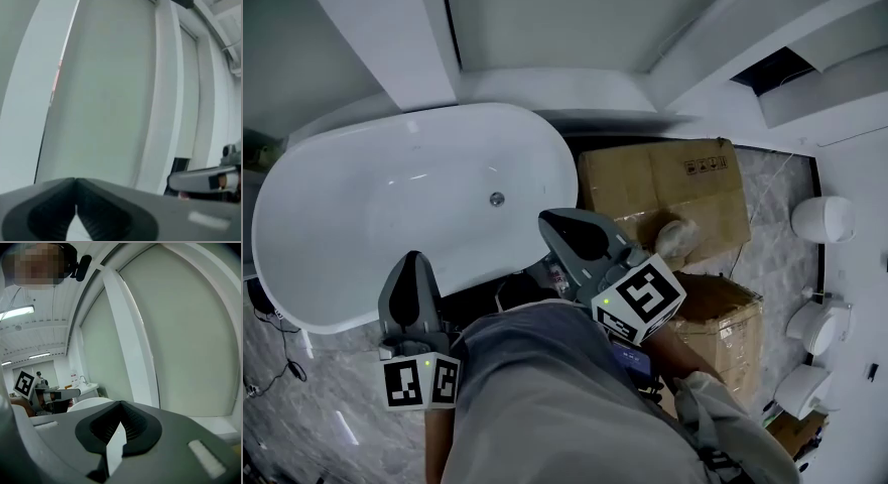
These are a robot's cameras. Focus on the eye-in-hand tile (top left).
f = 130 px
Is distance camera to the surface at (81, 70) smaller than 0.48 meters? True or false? False.
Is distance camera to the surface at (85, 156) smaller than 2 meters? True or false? True.
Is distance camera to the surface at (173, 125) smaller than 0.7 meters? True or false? False.
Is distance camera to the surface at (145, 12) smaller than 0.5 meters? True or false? False.
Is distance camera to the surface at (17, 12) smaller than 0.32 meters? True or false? False.
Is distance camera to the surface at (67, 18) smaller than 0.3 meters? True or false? False.
